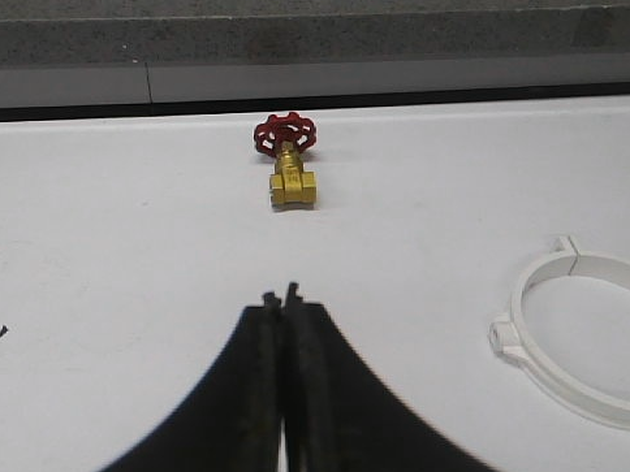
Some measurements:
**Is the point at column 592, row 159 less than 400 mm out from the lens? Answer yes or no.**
No.

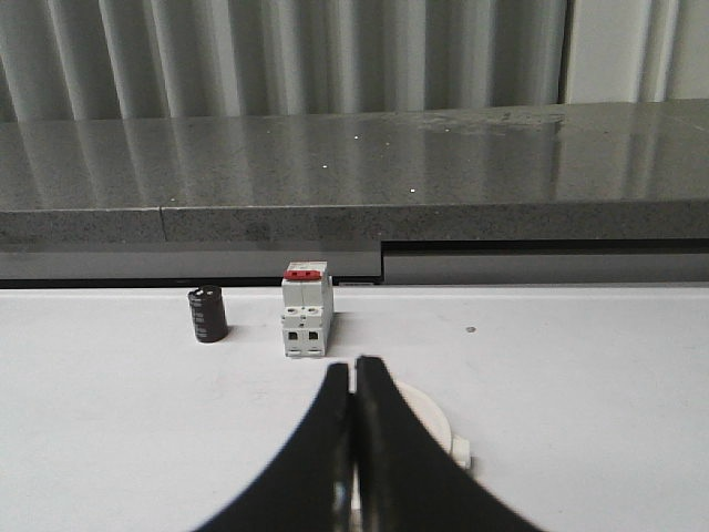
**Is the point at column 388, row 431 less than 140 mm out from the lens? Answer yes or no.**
Yes.

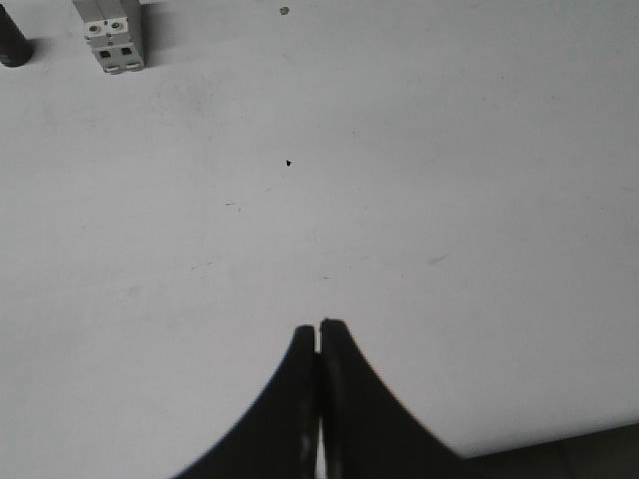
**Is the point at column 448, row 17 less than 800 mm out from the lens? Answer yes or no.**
Yes.

